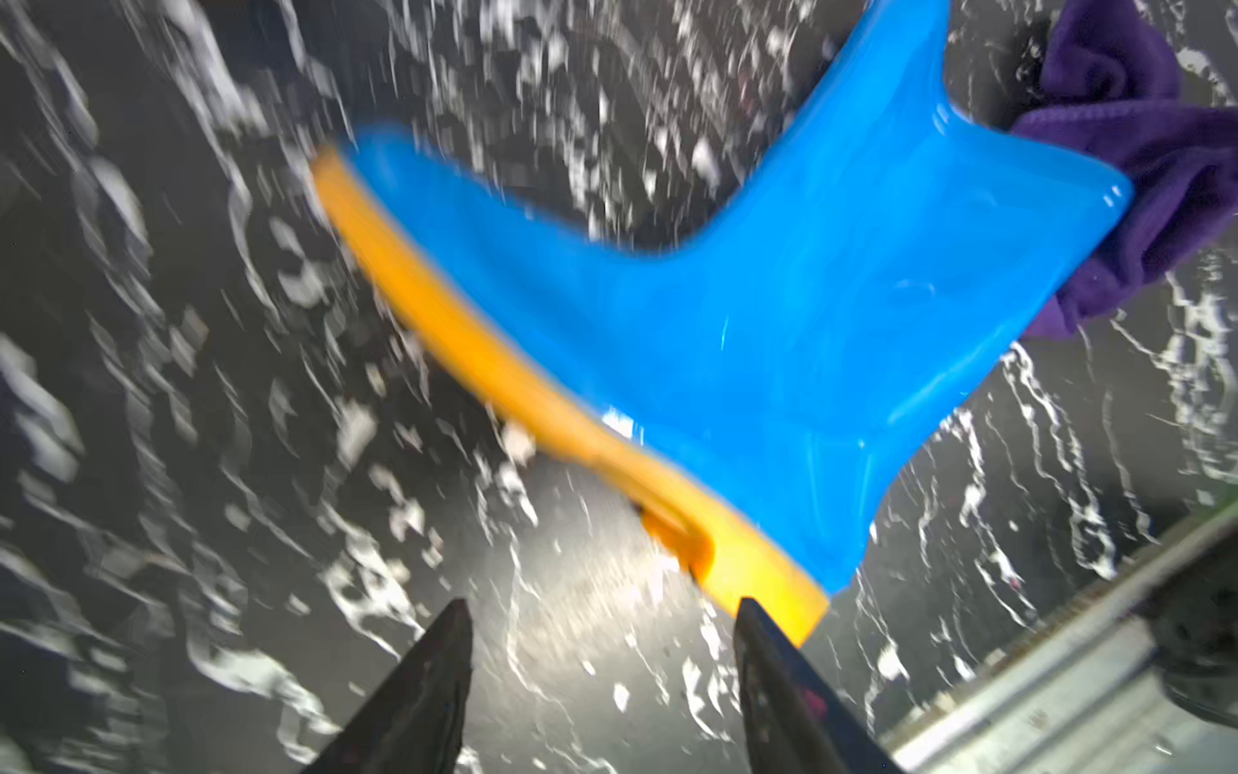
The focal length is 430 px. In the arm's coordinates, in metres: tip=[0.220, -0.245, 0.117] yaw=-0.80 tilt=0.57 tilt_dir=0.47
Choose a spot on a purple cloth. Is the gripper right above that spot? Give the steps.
Purple cloth: pixel (1115, 114)
Where the gripper would land: (563, 515)
Offset right in the image ≈ 0.264 m
Offset up in the image ≈ 0.177 m
Image right, in the arm's axes = (cos(yaw), sin(yaw)) = (cos(-0.80), sin(-0.80)) = (0.697, -0.717)
Image up, in the arm's axes = (-sin(yaw), cos(yaw)) = (0.717, 0.697)
Move = offset right · image right + offset up · image up = 0.264 · (0.697, -0.717) + 0.177 · (0.717, 0.697) = (0.311, -0.066) m
Goal = tip + move = (0.220, -0.245) + (0.311, -0.066) = (0.531, -0.311) m
Distance to move = √(0.311² + (-0.066)²) = 0.318 m
Lined up (within 0.02 m)? 0.318 ≥ 0.02, so no
